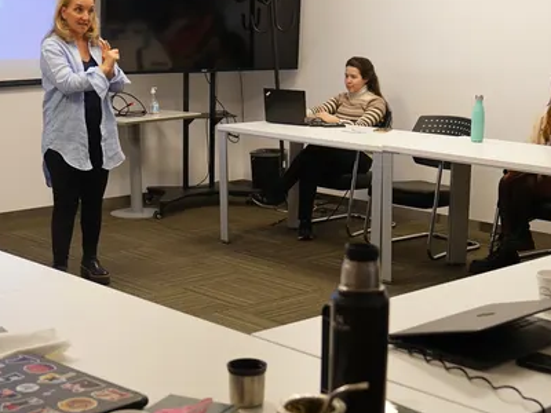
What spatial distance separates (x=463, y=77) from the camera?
6864 millimetres

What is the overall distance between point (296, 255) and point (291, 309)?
1186 millimetres

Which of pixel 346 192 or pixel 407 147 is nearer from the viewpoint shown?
pixel 407 147

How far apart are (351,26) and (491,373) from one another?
18.6 feet

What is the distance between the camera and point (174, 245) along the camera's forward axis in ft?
20.7

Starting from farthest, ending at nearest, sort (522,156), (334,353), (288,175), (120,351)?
(288,175) > (522,156) > (120,351) > (334,353)

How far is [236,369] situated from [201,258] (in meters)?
4.13

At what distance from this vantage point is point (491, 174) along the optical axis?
6.81 metres

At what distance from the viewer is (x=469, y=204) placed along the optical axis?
19.7 feet

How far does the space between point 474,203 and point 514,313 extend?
488cm

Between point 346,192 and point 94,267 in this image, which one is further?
point 346,192

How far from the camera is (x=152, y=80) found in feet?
25.5

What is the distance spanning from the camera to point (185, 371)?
209cm

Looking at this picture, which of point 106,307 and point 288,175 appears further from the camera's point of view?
point 288,175

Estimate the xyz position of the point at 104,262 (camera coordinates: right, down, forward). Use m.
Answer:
(-0.96, 0.31, 5.90)

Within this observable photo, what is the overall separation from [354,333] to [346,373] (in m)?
0.07

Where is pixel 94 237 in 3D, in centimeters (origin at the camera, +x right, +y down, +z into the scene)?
(-92, 16, 537)

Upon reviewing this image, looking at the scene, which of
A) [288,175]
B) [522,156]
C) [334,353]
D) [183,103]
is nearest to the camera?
[334,353]

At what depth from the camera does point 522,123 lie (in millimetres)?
6566

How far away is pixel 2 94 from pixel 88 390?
544cm

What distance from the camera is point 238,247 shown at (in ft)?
20.6

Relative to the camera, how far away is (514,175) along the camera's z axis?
5.65m

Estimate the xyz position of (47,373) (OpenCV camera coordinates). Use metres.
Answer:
(-0.44, 0.32, 2.00)
